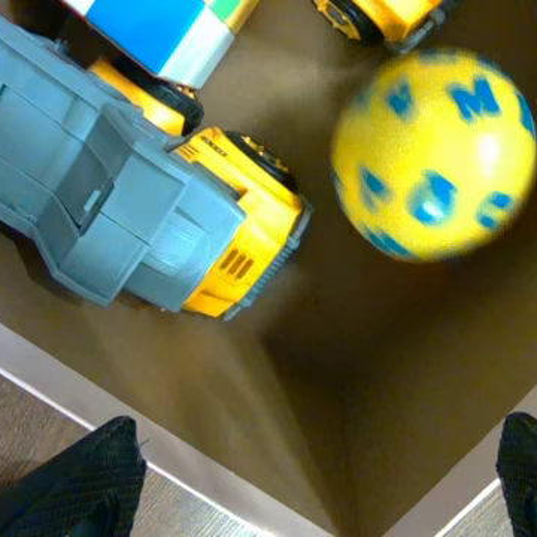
width of the yellow lettered ball? Reply in plain English.
Around 0.059 metres across.
Please report the distance between the lens and the yellow lettered ball. Reply in plain English.
0.134 metres or so.
